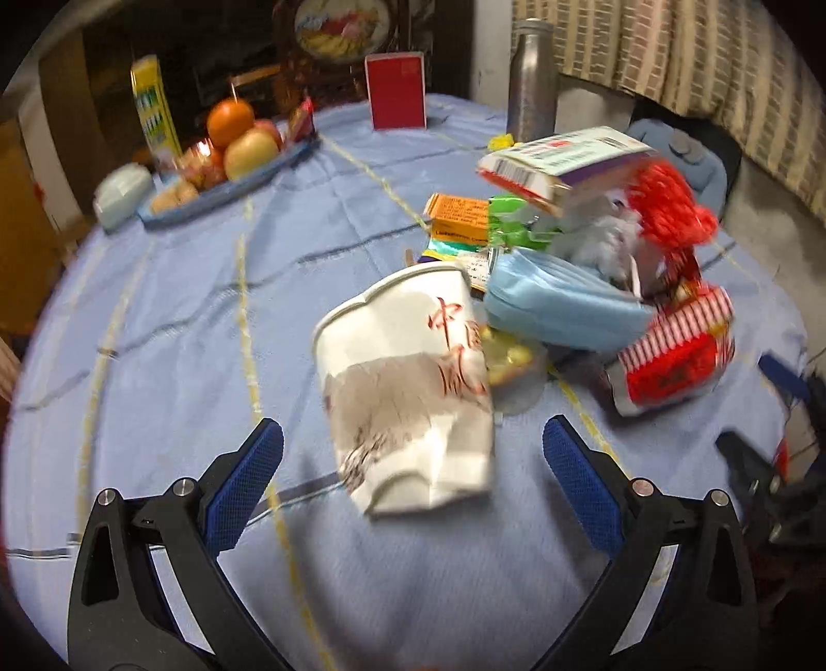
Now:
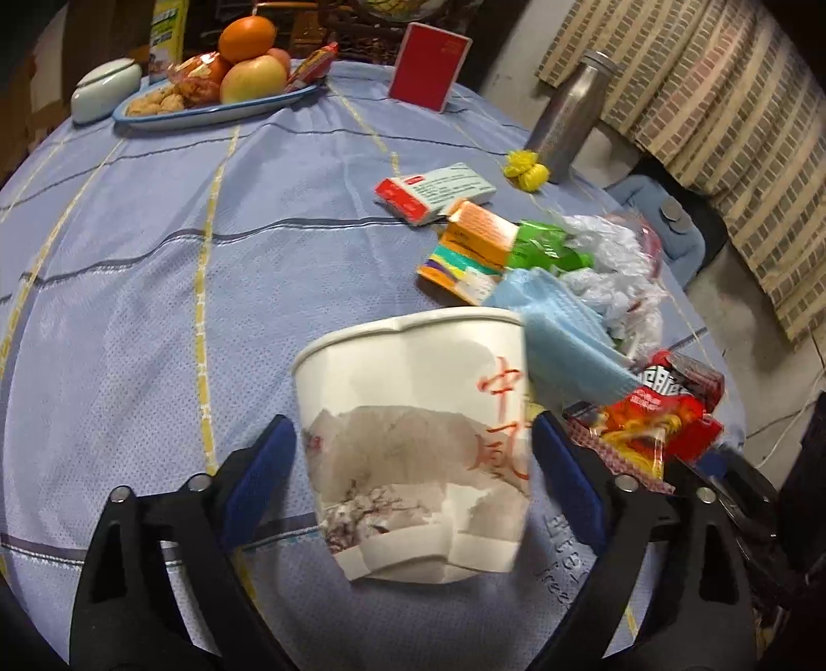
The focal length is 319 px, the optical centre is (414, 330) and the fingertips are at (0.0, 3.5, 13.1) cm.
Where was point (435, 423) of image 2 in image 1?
[408, 365]
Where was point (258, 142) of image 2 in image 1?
[269, 205]
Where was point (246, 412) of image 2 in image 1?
[290, 400]
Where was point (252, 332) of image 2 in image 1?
[288, 345]
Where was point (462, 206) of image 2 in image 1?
[438, 200]
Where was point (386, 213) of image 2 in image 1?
[384, 230]
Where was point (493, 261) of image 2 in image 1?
[478, 239]
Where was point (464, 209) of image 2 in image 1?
[439, 202]
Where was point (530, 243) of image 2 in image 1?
[502, 214]
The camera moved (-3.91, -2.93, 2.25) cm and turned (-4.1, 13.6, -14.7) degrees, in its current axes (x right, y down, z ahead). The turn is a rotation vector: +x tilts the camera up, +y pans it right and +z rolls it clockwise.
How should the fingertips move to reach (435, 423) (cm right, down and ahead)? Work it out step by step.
Match in image 1: (408, 365)
Lens distortion: small
Corrected for the turn = (408, 365) rotated by (4.1, -13.6, 14.7) degrees = (325, 330)
Disparity in x = 325 − 435 = -110 px
Pixels from centre = 325 − 414 = -89 px
Depth = (focal length × move right − pixels from centre × move ahead) ÷ disparity = (319 × (-3.91) − (-89) × 2.25) ÷ (-110) = (-1247.29 − (-200.25)) ÷ (-110) = -1047.04 ÷ (-110) = 9.5 cm
Right of the camera = (x − centre x) × depth ÷ focal length = (435 − 414) × 9.5 ÷ 319 = 0.6 cm
Down from the camera = (y − centre y) × depth ÷ focal length = (423 − 330) × 9.5 ÷ 319 = 2.8 cm
Offset = (right, down, depth) − fingertips = (0.6, 2.8, 9.5) − (0.0, 3.5, 13.1) = (0.6, -0.7, -3.6) cm
If I closed now, would that point be between the fingertips? maybe
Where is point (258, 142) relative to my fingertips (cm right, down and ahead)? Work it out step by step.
Match in image 1: (269, 205)
Lens distortion: too large to triangulate
Estimated depth ≈ 22.2 cm
Right of the camera ≈ -13.8 cm
Down from the camera ≈ -16.7 cm
Offset = (right, down, depth) − fingertips = (-13.8, -16.7, 22.2) − (0.0, 3.5, 13.1) = (-13.8, -20.2, 9.1) cm
If I closed now, would that point be between the fingertips? no
